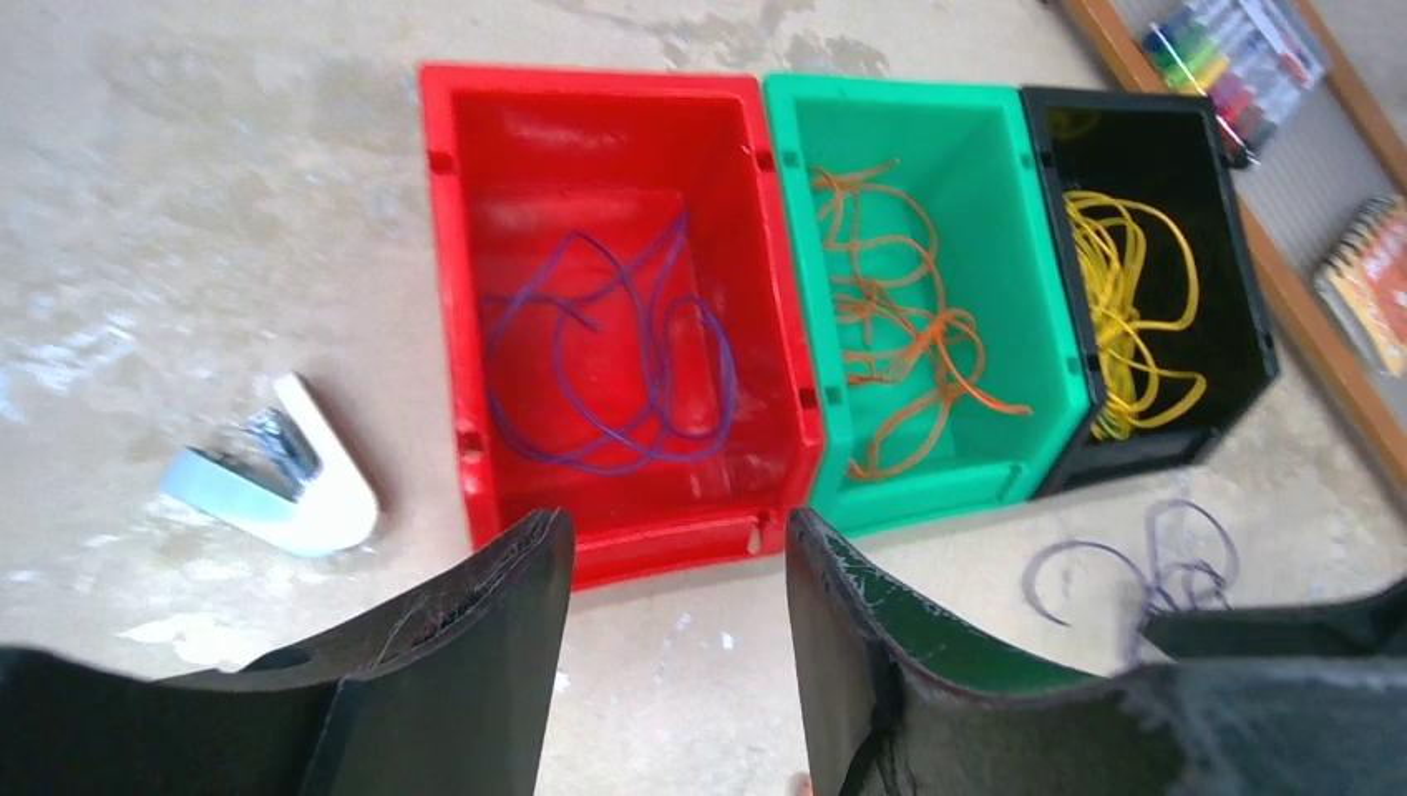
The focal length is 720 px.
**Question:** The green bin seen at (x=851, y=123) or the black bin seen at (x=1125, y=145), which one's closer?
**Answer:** green bin

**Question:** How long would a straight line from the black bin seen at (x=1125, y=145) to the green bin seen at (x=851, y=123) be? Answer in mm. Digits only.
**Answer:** 165

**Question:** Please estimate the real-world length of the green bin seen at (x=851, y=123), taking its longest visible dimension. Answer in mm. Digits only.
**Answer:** 182

